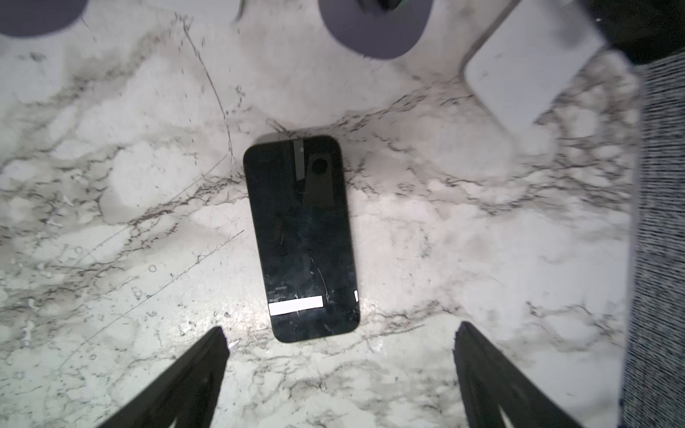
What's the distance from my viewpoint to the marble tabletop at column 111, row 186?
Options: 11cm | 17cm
17cm
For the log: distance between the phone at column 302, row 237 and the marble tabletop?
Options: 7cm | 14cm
14cm
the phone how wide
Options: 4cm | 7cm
7cm
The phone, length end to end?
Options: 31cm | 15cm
15cm
